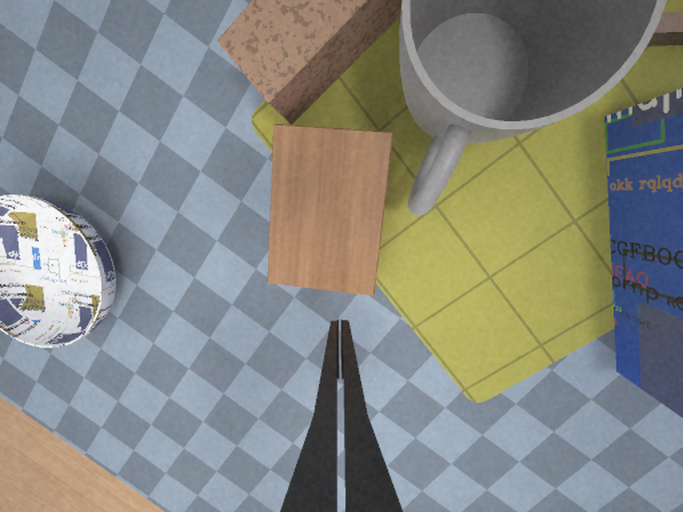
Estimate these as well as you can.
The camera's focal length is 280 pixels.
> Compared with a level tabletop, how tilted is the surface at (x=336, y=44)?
90 degrees
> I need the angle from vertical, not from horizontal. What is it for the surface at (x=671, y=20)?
90 degrees
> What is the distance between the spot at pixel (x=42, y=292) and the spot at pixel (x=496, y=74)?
35.2 centimeters
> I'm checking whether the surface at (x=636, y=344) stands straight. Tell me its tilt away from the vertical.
0 degrees
